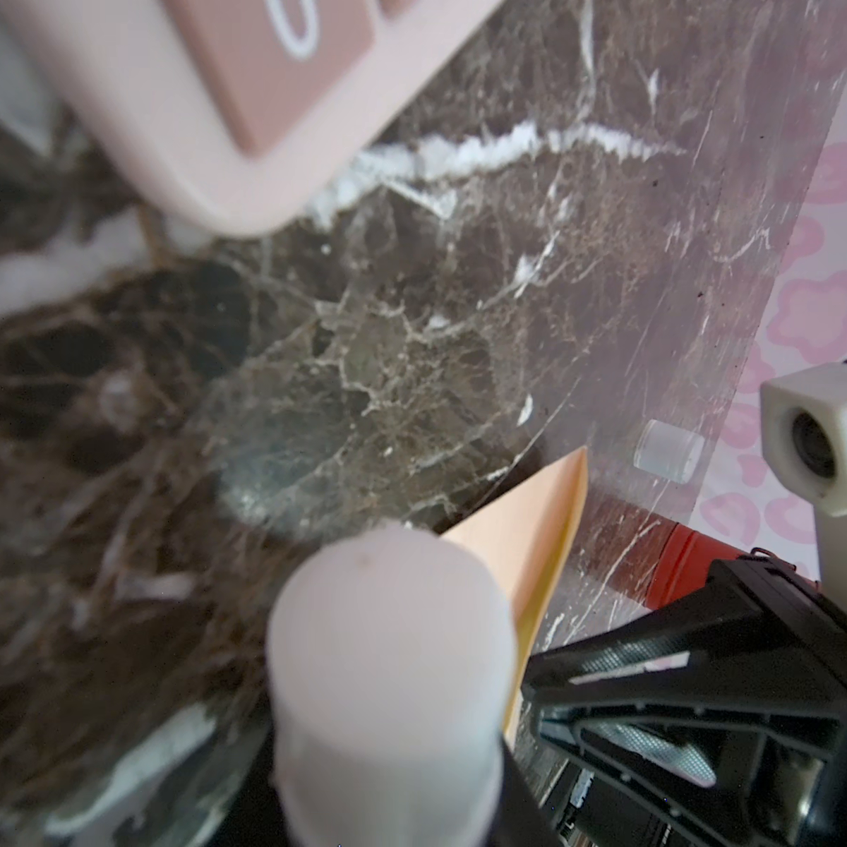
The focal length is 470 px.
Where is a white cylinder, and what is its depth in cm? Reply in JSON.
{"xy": [669, 448], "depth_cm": 24.0}
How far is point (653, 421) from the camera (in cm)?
25.2
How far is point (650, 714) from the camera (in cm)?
14.4
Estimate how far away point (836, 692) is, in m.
0.123
